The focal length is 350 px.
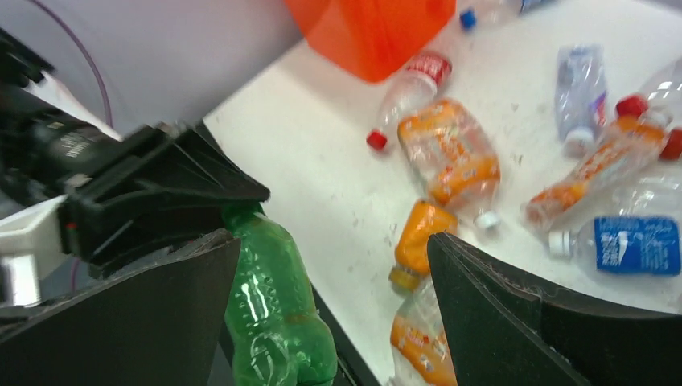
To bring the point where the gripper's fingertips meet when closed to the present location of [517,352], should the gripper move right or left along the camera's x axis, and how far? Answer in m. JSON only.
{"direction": "right", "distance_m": 0.043}

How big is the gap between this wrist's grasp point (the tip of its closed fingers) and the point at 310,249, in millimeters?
407

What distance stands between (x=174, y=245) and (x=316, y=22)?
1.604 feet

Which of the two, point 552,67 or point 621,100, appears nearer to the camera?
point 621,100

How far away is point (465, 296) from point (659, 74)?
0.554 meters

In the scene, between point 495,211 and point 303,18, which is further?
point 303,18

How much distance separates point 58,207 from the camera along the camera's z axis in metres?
0.201

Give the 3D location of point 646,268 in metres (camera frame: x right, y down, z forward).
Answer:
(0.323, 0.079, 0.361)

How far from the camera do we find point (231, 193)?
10.16 inches

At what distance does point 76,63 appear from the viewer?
23.20 inches

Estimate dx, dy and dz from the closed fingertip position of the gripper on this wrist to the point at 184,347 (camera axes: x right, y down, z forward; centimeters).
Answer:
(-4.1, 2.6, -5.1)

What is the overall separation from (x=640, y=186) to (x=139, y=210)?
20.97 inches

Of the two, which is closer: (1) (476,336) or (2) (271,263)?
(1) (476,336)

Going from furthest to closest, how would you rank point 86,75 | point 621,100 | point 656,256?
point 86,75 → point 621,100 → point 656,256

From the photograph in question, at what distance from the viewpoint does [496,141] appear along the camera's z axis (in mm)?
532

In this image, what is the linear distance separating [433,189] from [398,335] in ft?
0.623

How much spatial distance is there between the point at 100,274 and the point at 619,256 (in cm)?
48.7

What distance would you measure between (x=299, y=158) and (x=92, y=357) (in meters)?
0.580

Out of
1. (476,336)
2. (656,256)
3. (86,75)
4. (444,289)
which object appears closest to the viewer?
(476,336)

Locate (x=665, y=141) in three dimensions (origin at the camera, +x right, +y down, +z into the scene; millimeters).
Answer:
(389, -60, 410)

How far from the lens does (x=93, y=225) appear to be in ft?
0.664

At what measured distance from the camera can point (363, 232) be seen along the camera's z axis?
534 millimetres

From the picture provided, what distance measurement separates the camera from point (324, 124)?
65.0cm

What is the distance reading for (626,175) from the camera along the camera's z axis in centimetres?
40.6

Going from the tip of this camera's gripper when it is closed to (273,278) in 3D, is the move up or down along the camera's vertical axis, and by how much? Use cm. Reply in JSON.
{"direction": "down", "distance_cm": 3.6}

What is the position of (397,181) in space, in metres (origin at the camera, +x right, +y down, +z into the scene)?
(0.094, -0.018, 0.553)

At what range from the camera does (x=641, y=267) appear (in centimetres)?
36.4
